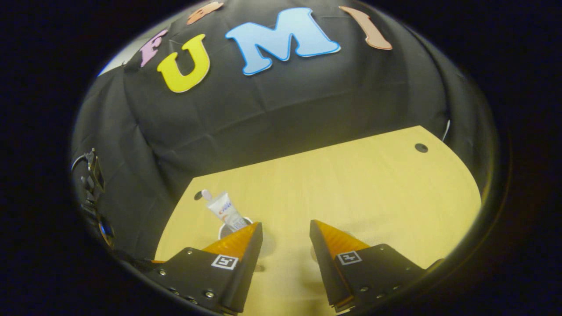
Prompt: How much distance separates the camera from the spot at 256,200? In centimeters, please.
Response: Somewhere near 40.6 centimeters.

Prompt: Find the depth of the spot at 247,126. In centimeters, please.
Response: Somewhere near 54.3 centimeters.

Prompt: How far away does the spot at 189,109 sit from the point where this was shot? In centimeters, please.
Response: Estimated at 50.0 centimeters.

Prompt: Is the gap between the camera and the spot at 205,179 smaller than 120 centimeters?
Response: Yep.

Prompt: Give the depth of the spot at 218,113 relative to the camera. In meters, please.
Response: That's 0.515 meters.

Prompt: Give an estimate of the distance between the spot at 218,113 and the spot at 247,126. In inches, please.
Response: The distance is about 5.5 inches.

